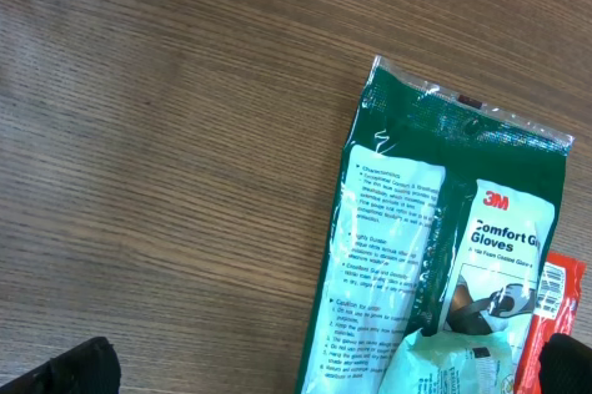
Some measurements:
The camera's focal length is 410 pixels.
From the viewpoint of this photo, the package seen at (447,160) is 213 mm away.
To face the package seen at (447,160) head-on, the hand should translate 61 mm to the right and 5 mm up.
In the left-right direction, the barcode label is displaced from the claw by 131 mm to the right.
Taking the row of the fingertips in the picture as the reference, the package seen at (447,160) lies above it.
